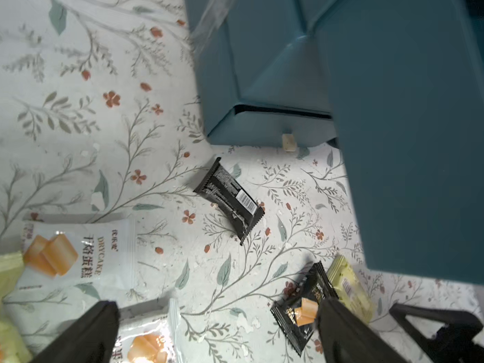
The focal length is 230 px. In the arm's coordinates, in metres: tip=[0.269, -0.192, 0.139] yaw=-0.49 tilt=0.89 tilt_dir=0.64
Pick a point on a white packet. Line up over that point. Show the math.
White packet: pixel (73, 254)
Going straight down, the gripper lands at: (155, 284)
Offset right in the picture ~ -0.065 m
Offset up in the picture ~ 0.023 m
Picture right, in the arm's axes = (cos(yaw), sin(yaw)) = (cos(-0.49), sin(-0.49)) = (0.882, -0.471)
Picture up, in the arm's axes = (-sin(yaw), cos(yaw)) = (0.471, 0.882)
Move = offset right * picture right + offset up * picture up = -0.065 * (0.882, -0.471) + 0.023 * (0.471, 0.882) = (-0.046, 0.051) m
Target = tip + move = (0.269, -0.192) + (-0.046, 0.051) = (0.223, -0.141) m
Distance to move = sqrt((-0.046)**2 + 0.051**2) = 0.069 m
Already lined up (within 0.02 m)? 0.069 >= 0.02, so no
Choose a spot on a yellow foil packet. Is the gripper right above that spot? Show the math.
Yellow foil packet: pixel (353, 296)
Going straight down, the gripper lands at: (155, 284)
Offset right in the picture ~ 0.251 m
Offset up in the picture ~ -0.022 m
Picture right, in the arm's axes = (cos(yaw), sin(yaw)) = (cos(-0.49), sin(-0.49)) = (0.882, -0.471)
Picture up, in the arm's axes = (-sin(yaw), cos(yaw)) = (0.471, 0.882)
Move = offset right * picture right + offset up * picture up = 0.251 * (0.882, -0.471) + (-0.022) * (0.471, 0.882) = (0.211, -0.138) m
Target = tip + move = (0.269, -0.192) + (0.211, -0.138) = (0.480, -0.330) m
Distance to move = sqrt(0.211**2 + (-0.138)**2) = 0.252 m
Lined up (within 0.02 m)? 0.252 >= 0.02, so no
